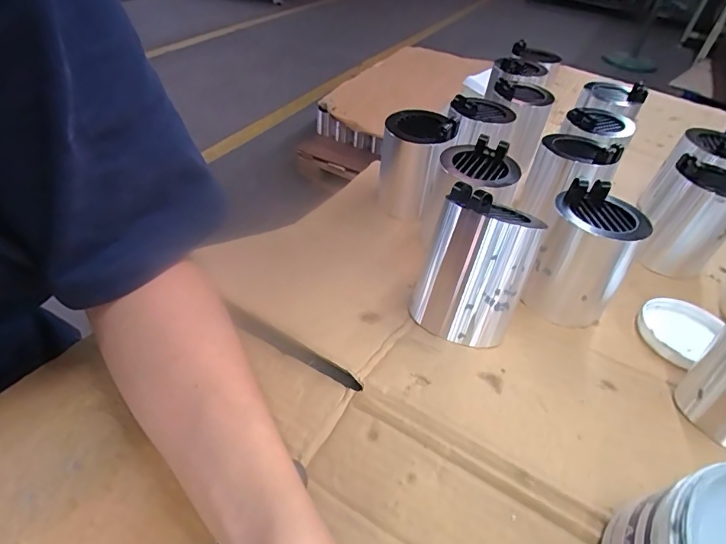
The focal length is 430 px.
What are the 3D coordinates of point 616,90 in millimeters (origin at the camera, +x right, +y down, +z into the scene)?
(394, -282, 666)

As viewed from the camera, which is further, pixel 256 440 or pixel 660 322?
pixel 660 322

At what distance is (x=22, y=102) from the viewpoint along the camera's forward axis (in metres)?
0.191

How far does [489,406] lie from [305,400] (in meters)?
0.128

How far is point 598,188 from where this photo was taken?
430 mm

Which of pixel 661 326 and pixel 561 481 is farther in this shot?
pixel 661 326

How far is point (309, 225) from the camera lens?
51.4cm

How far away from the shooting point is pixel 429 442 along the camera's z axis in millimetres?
271

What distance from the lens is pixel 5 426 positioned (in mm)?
274

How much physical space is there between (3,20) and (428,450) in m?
0.298

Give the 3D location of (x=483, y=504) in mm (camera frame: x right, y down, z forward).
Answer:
(70, 135, 250)

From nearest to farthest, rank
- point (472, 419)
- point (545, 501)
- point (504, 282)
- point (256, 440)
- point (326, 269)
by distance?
point (256, 440), point (545, 501), point (472, 419), point (504, 282), point (326, 269)

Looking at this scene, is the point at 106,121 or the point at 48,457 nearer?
the point at 106,121

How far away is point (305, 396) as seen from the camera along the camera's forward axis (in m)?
0.292

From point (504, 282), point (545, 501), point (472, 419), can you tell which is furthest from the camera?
point (504, 282)

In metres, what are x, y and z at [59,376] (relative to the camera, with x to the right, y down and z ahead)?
(-0.214, 0.074, 0.302)

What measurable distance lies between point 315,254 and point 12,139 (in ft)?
0.942

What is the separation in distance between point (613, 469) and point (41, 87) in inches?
14.69

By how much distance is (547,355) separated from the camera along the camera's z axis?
38.4cm

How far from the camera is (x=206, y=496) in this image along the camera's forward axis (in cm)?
19.9

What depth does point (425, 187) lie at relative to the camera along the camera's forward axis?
545 millimetres

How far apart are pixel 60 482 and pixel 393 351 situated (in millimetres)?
224

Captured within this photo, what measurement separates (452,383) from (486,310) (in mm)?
73
